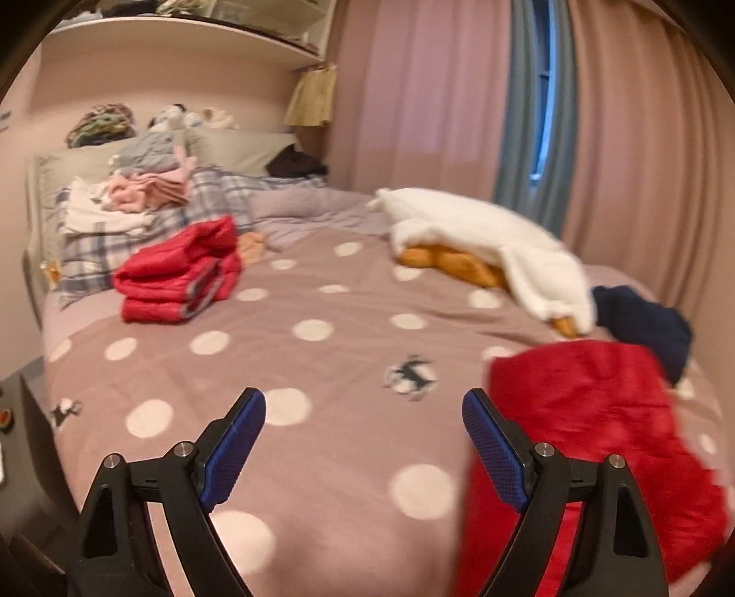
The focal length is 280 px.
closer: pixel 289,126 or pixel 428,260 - Pixel 428,260.
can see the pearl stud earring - NO.
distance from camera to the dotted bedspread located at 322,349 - 17 in.
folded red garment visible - YES.
